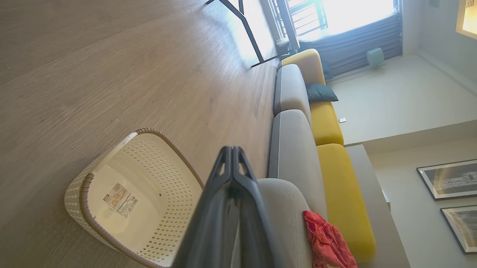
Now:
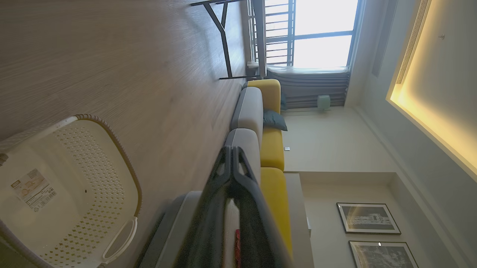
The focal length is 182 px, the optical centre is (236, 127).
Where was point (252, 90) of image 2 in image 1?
[288, 68]
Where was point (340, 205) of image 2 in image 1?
[422, 170]
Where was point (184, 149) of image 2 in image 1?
[234, 143]
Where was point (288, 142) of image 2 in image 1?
[341, 112]
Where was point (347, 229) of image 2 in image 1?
[436, 196]
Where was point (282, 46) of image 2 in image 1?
[310, 11]
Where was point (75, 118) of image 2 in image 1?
[136, 133]
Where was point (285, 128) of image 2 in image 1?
[335, 99]
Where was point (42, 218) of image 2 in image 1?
[132, 222]
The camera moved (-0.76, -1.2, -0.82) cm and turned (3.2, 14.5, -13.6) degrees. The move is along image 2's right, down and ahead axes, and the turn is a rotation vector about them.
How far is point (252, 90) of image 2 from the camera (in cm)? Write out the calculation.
In image 1: (288, 68)
Lens distortion: small
With the camera's turn undone = (288, 68) rotated by (-3.2, -14.5, 13.6) degrees = (251, 89)
Parallax in x = 251 − 252 = -1 px, too small to triangulate
Depth by eye ≈ 284.1 cm
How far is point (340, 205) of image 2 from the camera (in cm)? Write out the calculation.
In image 1: (422, 170)
Lens distortion: too large to triangulate
Depth by eye ≈ 245.6 cm
